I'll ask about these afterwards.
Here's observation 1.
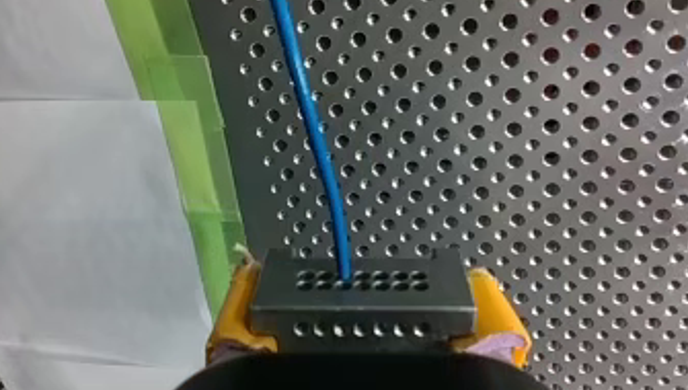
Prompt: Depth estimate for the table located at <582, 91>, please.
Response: about 33.1 centimeters

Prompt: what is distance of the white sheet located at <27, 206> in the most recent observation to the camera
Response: about 46.9 centimeters

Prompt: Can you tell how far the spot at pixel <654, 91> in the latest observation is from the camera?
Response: about 32.3 centimeters

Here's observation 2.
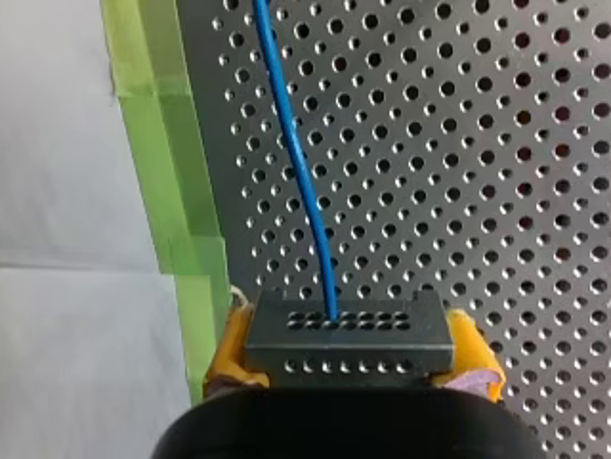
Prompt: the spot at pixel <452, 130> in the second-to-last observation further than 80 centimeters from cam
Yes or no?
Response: no

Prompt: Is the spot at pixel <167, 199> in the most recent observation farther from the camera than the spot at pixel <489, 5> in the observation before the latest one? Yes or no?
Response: yes

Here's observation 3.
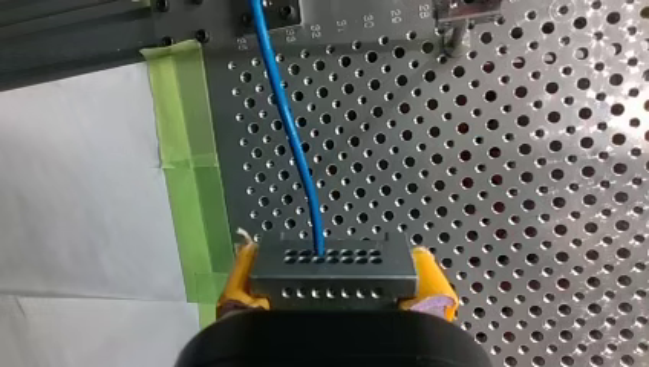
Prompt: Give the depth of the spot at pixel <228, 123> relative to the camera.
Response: about 37.4 centimeters

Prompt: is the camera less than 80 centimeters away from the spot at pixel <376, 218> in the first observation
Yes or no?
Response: yes

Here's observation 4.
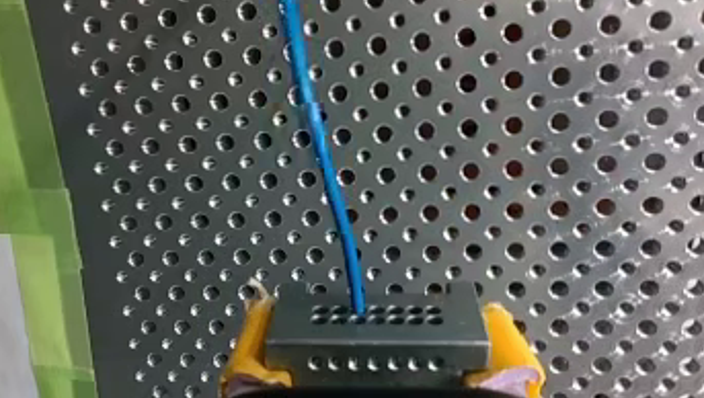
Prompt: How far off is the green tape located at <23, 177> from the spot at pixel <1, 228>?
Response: about 3.6 centimeters

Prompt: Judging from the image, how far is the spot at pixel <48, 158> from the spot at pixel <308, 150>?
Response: about 14.3 centimeters

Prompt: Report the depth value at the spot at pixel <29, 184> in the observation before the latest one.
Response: about 42.9 centimeters

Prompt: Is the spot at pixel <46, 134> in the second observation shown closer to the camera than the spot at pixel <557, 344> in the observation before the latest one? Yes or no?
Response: no

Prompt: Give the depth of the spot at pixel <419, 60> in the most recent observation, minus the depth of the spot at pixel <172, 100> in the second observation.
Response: -8.4 centimeters

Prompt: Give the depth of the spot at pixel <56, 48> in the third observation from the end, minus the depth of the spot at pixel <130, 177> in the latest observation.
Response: 5.3 centimeters

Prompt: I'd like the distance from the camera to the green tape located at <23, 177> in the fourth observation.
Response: about 34.1 centimeters

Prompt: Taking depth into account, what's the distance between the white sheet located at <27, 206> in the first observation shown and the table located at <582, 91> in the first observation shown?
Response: about 39.5 centimeters

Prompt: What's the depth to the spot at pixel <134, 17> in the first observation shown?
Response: about 36.4 centimeters

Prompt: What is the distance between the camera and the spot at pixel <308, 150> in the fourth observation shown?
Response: about 30.6 centimeters

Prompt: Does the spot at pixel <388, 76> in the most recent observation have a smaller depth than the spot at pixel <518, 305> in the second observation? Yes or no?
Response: yes

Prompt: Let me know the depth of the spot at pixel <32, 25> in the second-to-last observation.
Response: about 40.4 centimeters

